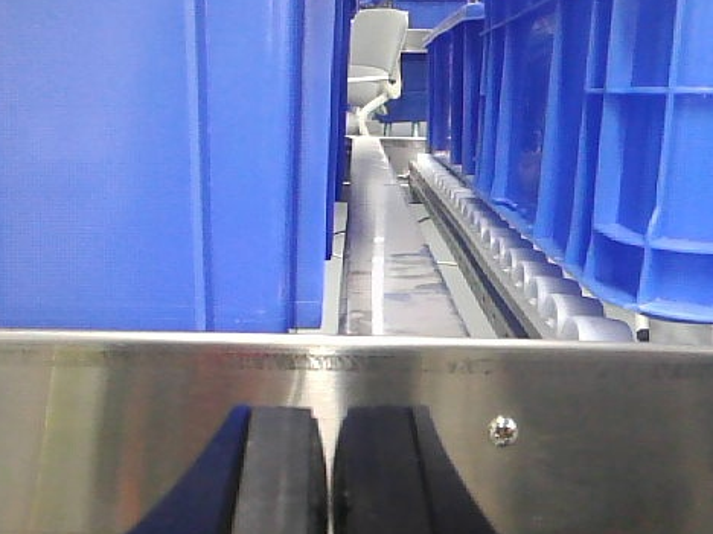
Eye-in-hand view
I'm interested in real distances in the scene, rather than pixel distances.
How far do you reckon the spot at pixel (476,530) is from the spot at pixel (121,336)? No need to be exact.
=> 163mm
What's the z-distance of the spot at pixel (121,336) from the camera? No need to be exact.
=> 223mm
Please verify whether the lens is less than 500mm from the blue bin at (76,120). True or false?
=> True
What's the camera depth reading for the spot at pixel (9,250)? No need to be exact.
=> 243mm
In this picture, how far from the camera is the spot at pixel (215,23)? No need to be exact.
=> 228mm
